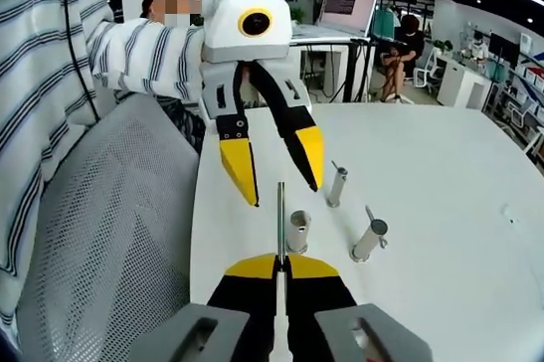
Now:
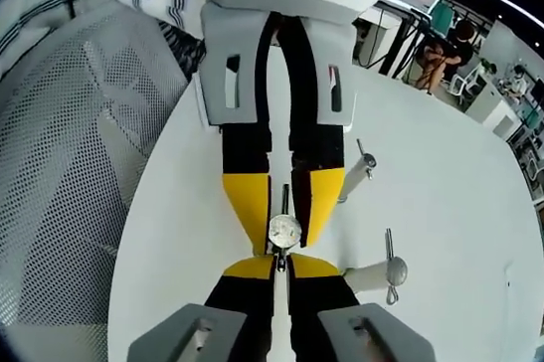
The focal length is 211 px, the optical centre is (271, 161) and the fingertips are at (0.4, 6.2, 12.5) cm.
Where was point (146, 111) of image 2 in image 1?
[176, 185]
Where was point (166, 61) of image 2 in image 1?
[179, 142]
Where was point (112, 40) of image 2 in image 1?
[137, 130]
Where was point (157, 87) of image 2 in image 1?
[178, 164]
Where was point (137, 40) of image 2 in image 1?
[155, 129]
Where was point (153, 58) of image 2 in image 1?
[169, 142]
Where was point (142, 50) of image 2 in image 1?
[160, 137]
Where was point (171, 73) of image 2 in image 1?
[185, 151]
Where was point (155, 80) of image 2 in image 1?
[176, 159]
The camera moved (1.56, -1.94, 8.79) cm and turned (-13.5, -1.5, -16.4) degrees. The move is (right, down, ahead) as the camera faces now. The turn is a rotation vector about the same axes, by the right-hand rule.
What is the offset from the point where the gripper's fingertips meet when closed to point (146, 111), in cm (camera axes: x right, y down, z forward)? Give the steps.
In image 1: (176, 185)
Lens distortion: too large to triangulate
Depth ≈ 21.4 cm
Right of the camera ≈ -14.8 cm
Down from the camera ≈ -5.9 cm
From the fingertips = (right, down, depth) - fingertips = (-14.8, -5.9, 21.4) - (0.4, 6.2, 12.5) = (-15.2, -12.1, 8.9) cm
Would the fingertips close on that exact spot? no
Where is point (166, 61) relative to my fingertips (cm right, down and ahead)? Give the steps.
In image 1: (179, 142)
Lens distortion: too large to triangulate
Depth ≈ 23.1 cm
Right of the camera ≈ -13.8 cm
Down from the camera ≈ -13.3 cm
From the fingertips = (right, down, depth) - fingertips = (-13.8, -13.3, 23.1) - (0.4, 6.2, 12.5) = (-14.2, -19.5, 10.6) cm
Would the fingertips close on that exact spot? no
